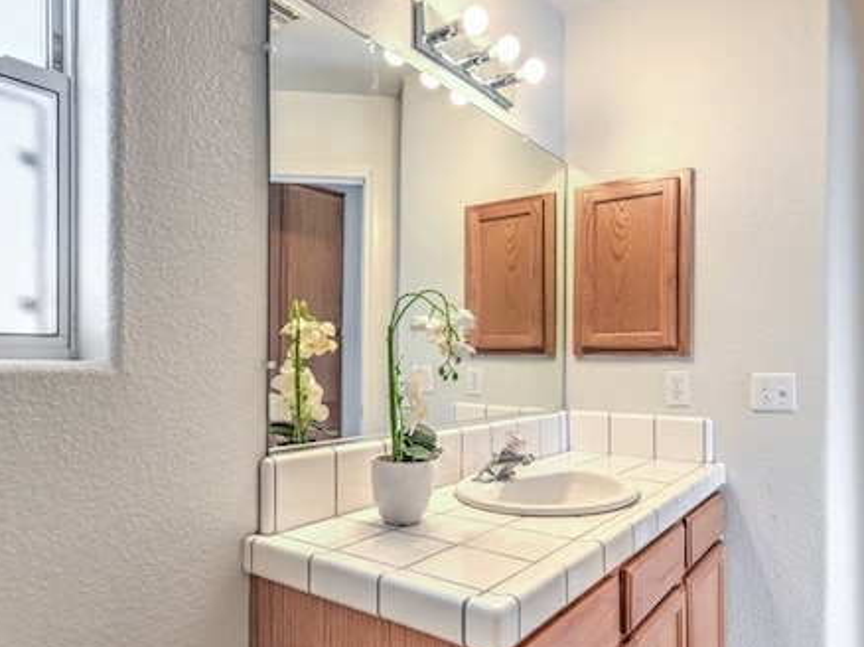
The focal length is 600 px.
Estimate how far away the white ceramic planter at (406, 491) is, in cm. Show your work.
Edge pixels: (403, 460), (403, 527)
Physical span ≈ 12.8 cm
Span in the image = 527 - 460 = 67 px
Depth = focal length · physical span / span in the image = 600 · 12.8 / 67 = 114.6 cm
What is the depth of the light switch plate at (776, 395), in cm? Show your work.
Edge pixels: (750, 392), (796, 392)
Physical span ≈ 13.5 cm
Span in the image = 796 - 750 = 46 px
Depth = focal length · physical span / span in the image = 600 · 13.5 / 46 = 176.1 cm
